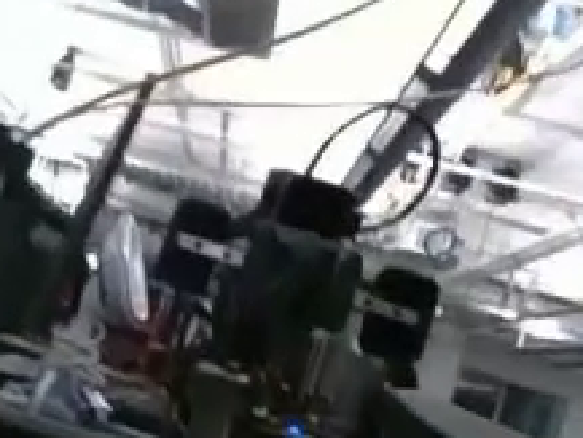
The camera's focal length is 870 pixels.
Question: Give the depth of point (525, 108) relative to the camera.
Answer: From the lens, point (525, 108) is about 5.02 m away.

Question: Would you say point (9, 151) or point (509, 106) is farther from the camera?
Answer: Seen from the camera, of point (9, 151) and point (509, 106) the further one is point (509, 106).

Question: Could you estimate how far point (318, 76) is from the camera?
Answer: The image puts point (318, 76) at a depth of 4.40 m.

